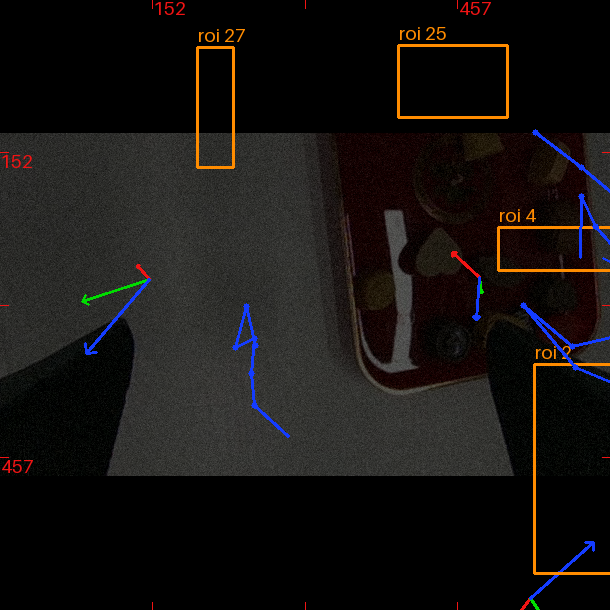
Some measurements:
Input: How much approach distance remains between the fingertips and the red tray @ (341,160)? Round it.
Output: About 18 centimeters.
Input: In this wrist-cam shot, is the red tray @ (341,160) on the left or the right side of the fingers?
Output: Right.
